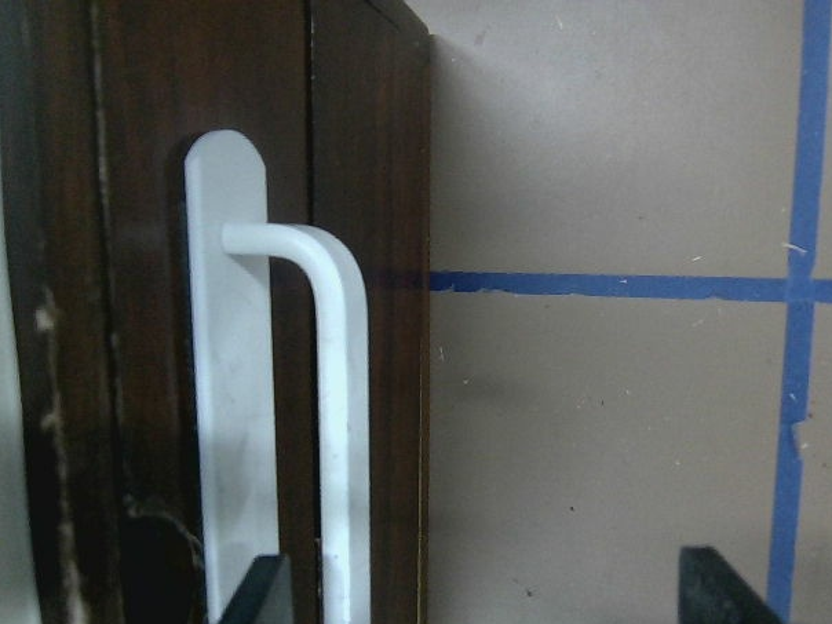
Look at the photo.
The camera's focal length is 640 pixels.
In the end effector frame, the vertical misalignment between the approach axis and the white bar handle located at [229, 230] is 8.3 centimetres up.
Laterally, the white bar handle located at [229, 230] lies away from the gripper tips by 5.9 centimetres left.
